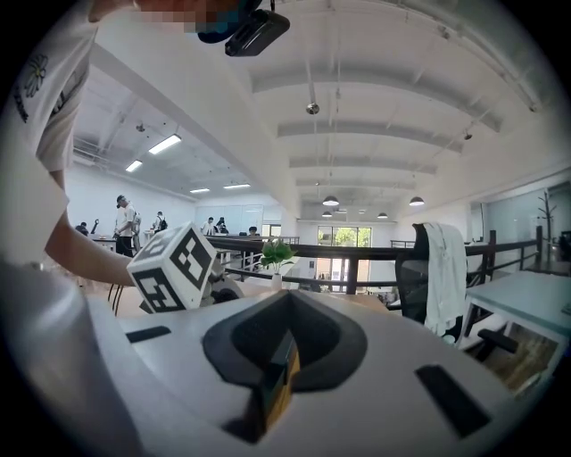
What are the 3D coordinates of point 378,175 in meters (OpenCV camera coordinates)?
(3.373, -1.874, 4.302)

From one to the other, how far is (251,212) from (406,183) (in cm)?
644.2

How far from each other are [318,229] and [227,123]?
5.273m

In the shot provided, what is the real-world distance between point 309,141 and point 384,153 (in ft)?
7.831

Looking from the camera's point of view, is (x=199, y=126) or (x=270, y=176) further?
(x=270, y=176)

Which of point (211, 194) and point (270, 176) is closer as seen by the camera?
point (270, 176)

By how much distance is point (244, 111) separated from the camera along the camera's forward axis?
179.2 cm

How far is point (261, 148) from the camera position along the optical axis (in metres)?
2.582

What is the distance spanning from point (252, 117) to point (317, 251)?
8.578ft

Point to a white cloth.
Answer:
(444,267)

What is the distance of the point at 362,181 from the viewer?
4815 mm

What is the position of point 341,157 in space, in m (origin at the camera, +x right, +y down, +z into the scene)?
(1.754, -2.249, 4.006)

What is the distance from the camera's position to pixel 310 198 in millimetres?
5942

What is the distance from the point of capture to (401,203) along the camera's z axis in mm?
4876

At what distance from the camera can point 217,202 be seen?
5.293 m

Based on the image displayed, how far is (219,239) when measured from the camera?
1.005 m

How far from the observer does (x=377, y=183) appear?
15.300ft

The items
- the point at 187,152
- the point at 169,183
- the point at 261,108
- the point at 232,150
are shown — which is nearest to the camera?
the point at 232,150

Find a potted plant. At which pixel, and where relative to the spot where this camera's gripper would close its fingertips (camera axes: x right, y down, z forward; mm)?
(277, 253), offset (-39, 66, 450)
